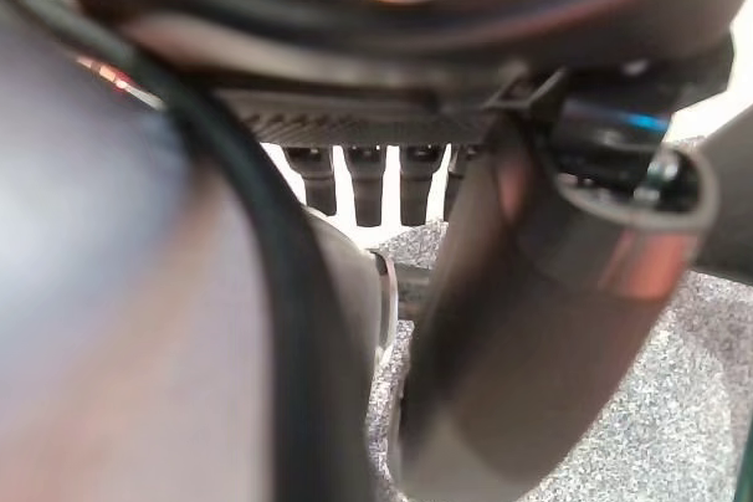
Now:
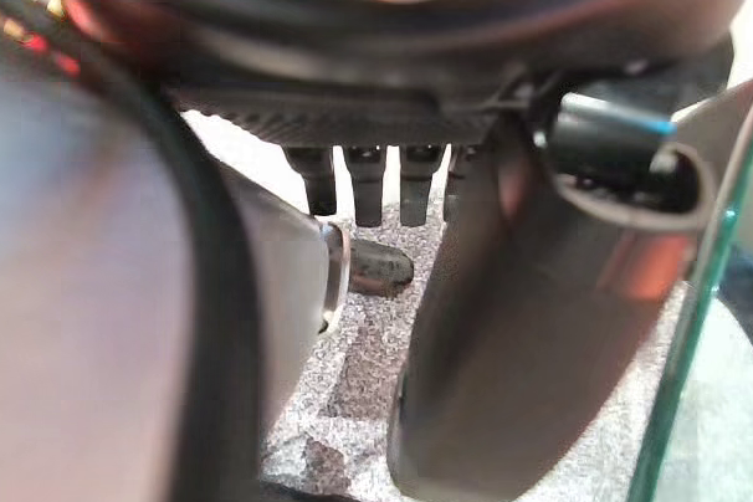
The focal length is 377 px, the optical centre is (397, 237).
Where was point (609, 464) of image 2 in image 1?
[695, 501]
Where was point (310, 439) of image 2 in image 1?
hidden
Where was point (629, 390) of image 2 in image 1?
[712, 416]
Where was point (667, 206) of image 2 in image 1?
on the gripper
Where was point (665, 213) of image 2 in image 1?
on the gripper
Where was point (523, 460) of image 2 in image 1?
on the gripper
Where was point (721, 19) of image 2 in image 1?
on the gripper
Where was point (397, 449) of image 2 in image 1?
on the gripper
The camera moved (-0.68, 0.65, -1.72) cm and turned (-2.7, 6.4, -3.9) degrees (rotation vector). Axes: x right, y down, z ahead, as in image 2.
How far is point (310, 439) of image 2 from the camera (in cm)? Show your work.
In image 1: hidden, so can't triangulate
Depth by eye: about 50.9 cm
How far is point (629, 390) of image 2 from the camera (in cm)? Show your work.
In image 1: (712, 416)
Lens distortion: small
With the camera's turn undone = (712, 416) rotated by (2.7, -6.4, 3.9) degrees = (630, 399)
Shift in y = 399 - 390 = 9 px, too small to triangulate
Depth by eye: about 56.7 cm
